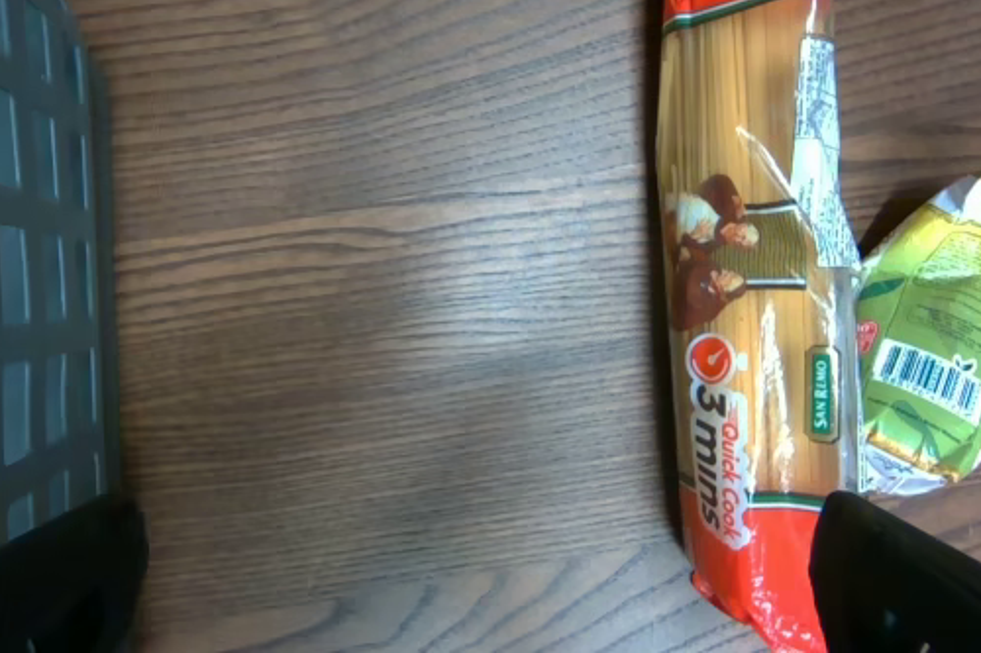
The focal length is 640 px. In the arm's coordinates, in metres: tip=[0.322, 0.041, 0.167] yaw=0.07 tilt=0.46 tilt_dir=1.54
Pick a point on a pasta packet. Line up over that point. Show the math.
Pasta packet: pixel (760, 244)
Going straight down, the gripper lands at: (443, 383)
Gap right in the image: about 0.110 m
Gap up in the image: about 0.055 m
Image right, in the arm's axes = (cos(yaw), sin(yaw)) = (cos(0.07), sin(0.07)) = (0.998, 0.070)
Image up, in the arm's axes = (-sin(yaw), cos(yaw)) = (-0.070, 0.998)
Move = gap right * image right + gap up * image up = 0.110 * (0.998, 0.070) + 0.055 * (-0.070, 0.998) = (0.106, 0.063) m
Target = tip + move = (0.322, 0.041) + (0.106, 0.063) = (0.428, 0.104) m
Distance to move = sqrt(0.106^2 + 0.063^2) = 0.123 m
Lined up to begin with (within 0.02 m)? 0.123 >= 0.02, so no
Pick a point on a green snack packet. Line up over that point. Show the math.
Green snack packet: pixel (978, 279)
Going straight down, the gripper lands at: (443, 383)
Gap right in the image: about 0.201 m
Gap up in the image: about 0.045 m
Image right, in the arm's axes = (cos(yaw), sin(yaw)) = (cos(0.07), sin(0.07)) = (0.998, 0.070)
Image up, in the arm's axes = (-sin(yaw), cos(yaw)) = (-0.070, 0.998)
Move = gap right * image right + gap up * image up = 0.201 * (0.998, 0.070) + 0.045 * (-0.070, 0.998) = (0.197, 0.059) m
Target = tip + move = (0.322, 0.041) + (0.197, 0.059) = (0.519, 0.100) m
Distance to move = sqrt(0.197^2 + 0.059^2) = 0.206 m
Lined up to begin with (within 0.02 m)? 0.206 >= 0.02, so no
